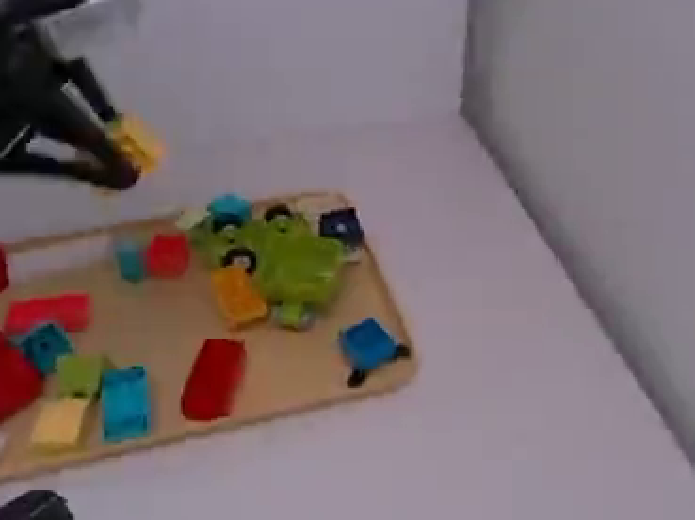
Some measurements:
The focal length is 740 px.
Looking at the picture, would you say the blue block near (127, 385) is left or right of the yellow block near (240, 300)?
left
Assess: is the blue block near (127, 385) too wide for a finger spread of 0.7 in? (yes/no)
yes
In the displayed image, does the blue block near (127, 385) lie down or up relative to the yellow block near (240, 300)?
down
